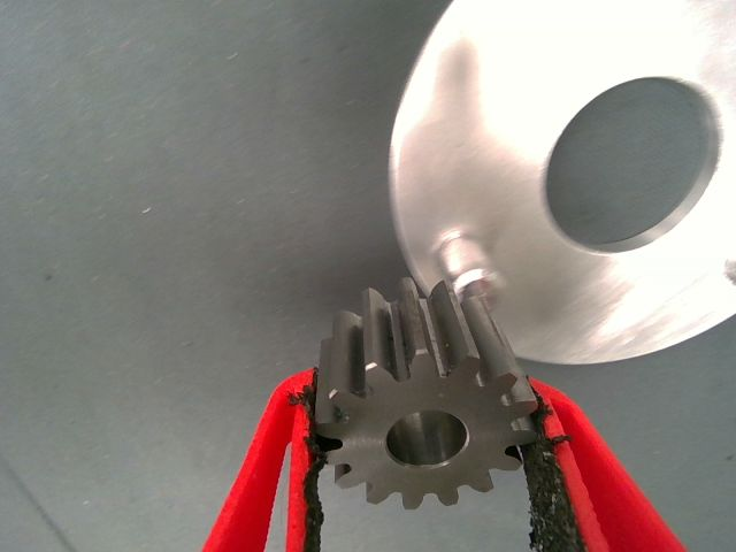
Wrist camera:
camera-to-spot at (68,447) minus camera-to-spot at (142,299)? 3 cm
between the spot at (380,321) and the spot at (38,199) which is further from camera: The spot at (38,199)
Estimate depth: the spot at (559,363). 16 cm
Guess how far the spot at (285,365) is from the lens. 16 cm
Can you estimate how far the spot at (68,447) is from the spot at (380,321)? 16 cm
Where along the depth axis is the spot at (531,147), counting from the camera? 12 cm
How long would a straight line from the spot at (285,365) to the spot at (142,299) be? 5 cm
